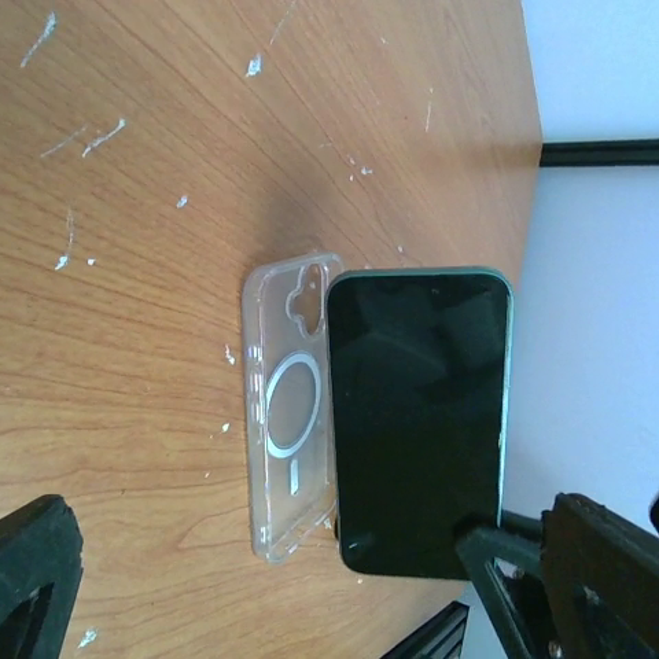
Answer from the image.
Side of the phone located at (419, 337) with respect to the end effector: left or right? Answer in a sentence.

Relative to my fingers, the phone located at (419, 337) is on my right.

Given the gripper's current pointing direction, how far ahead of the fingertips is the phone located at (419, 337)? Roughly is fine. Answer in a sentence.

The remaining forward travel before the fingers are even with the phone located at (419, 337) is 5 inches.

